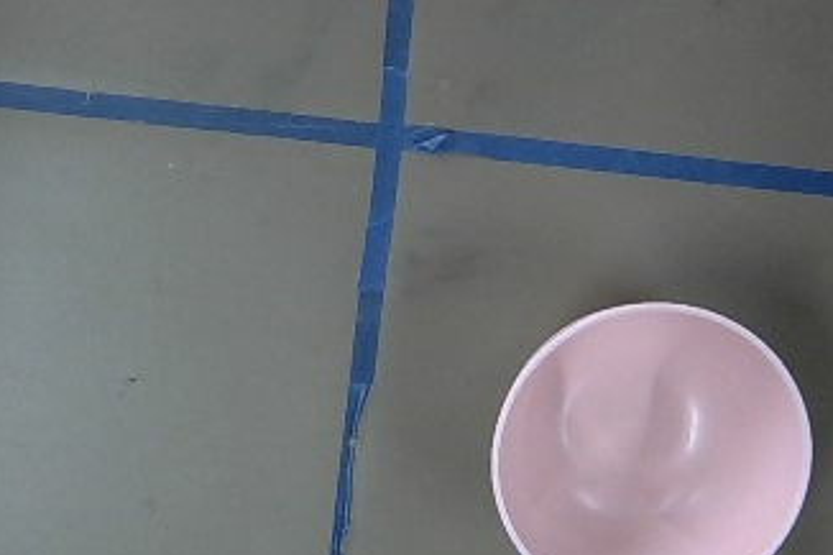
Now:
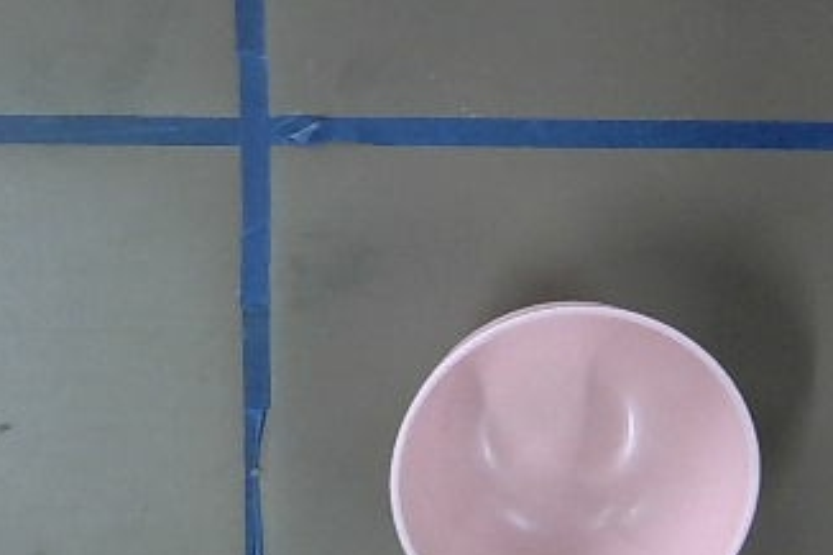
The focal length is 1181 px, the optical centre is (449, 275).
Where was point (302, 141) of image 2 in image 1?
[430, 149]
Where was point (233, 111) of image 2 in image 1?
[374, 117]
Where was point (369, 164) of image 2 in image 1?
[485, 175]
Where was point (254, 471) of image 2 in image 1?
[351, 441]
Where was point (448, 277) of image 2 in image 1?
[542, 281]
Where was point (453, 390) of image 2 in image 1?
[546, 375]
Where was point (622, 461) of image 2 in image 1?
[683, 455]
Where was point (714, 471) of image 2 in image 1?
[765, 466]
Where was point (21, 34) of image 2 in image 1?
[201, 33]
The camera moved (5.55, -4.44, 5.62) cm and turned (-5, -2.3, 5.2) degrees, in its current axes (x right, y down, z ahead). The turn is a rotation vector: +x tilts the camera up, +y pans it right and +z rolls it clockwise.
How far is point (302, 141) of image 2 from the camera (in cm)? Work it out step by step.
Match in image 1: (430, 149)
Lens distortion: small
Corrected for the turn = (430, 149) rotated by (5, 2.3, -5.2) degrees = (461, 44)
Parallax in x = 461 - 302 = 159 px
Pixels from centre = 461 - 449 = 12 px
Depth = (focal length * move right - pixels from centre * move ahead) / parallax = (1181 * 5.55 - 12 * 5.62) / 159 = (6554.55 - 67.44) / 159 = 6487.11 / 159 = 40.8 cm
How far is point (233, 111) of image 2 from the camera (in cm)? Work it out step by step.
Match in image 1: (374, 117)
Lens distortion: small
Corrected for the turn = (374, 117) rotated by (5, 2.3, -5.2) degrees = (402, 17)
Parallax in x = 402 - 233 = 169 px
Pixels from centre = 402 - 449 = -47 px
Depth = (focal length * move right - pixels from centre * move ahead) / parallax = (1181 * 5.55 - (-47) * 5.62) / 169 = (6554.55 - (-264.14)) / 169 = 6818.69 / 169 = 40.3 cm
